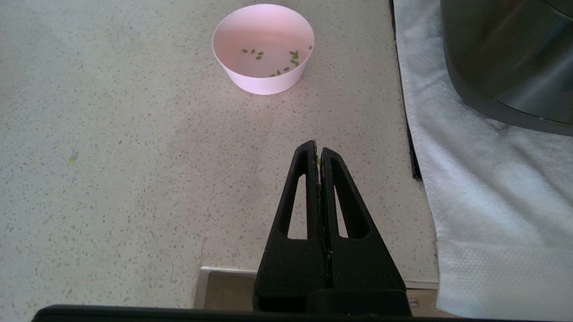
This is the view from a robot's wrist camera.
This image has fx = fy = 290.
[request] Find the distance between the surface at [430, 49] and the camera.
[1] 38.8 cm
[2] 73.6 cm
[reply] 1
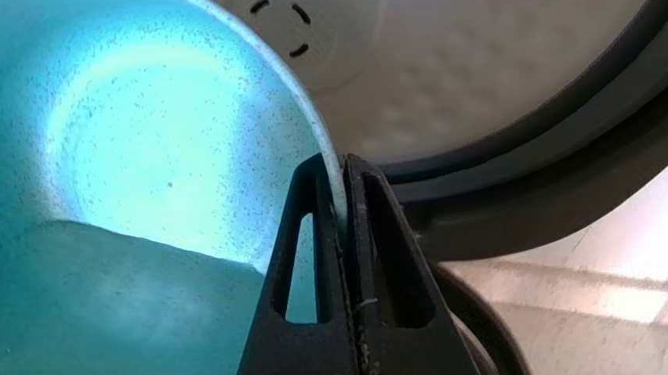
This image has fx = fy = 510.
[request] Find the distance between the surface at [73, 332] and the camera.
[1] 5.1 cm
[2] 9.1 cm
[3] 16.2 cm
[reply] 3
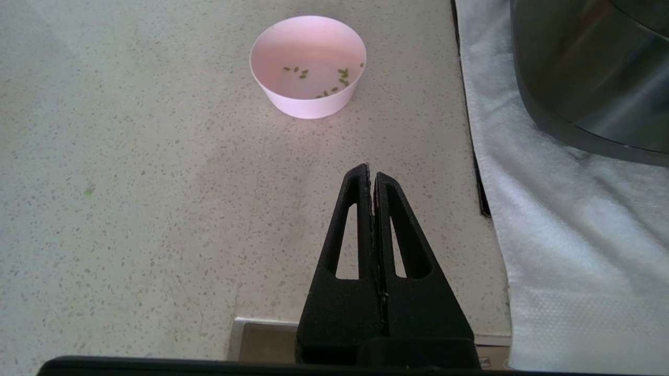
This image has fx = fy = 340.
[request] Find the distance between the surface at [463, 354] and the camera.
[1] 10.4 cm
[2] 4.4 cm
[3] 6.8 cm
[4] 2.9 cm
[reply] 3
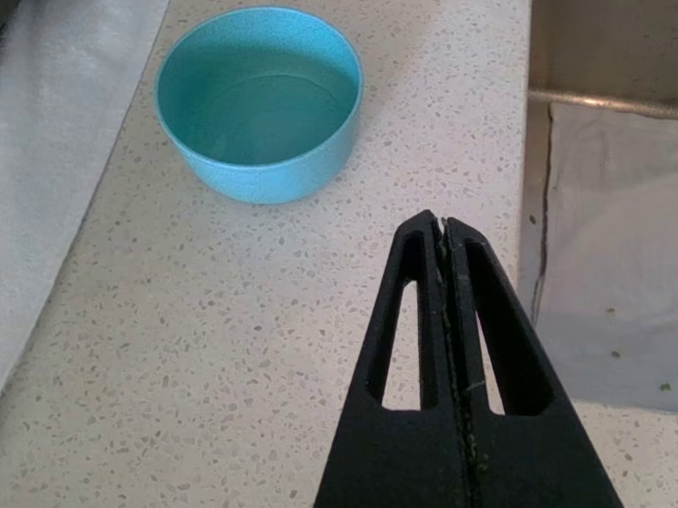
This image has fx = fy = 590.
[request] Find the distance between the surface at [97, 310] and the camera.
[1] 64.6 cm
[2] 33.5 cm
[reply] 2
